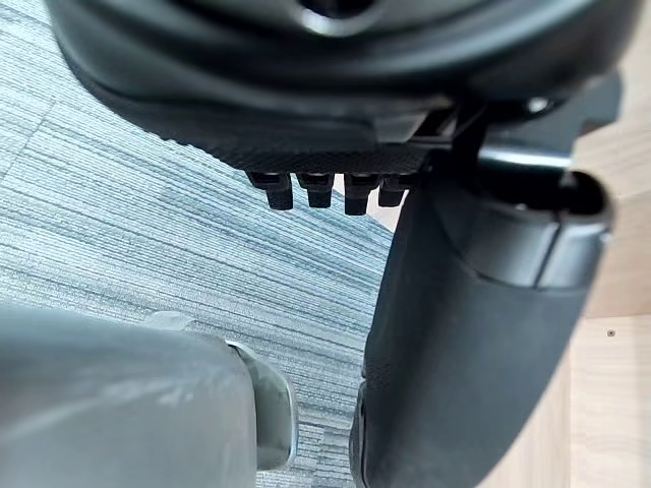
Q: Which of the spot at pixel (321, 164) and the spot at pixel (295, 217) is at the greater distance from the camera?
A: the spot at pixel (295, 217)
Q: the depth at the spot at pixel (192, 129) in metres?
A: approximately 0.054 metres
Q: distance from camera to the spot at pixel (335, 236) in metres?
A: approximately 0.543 metres
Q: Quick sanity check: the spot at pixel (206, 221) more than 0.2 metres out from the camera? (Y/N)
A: Y
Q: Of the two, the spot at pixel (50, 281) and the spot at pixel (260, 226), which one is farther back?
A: the spot at pixel (260, 226)
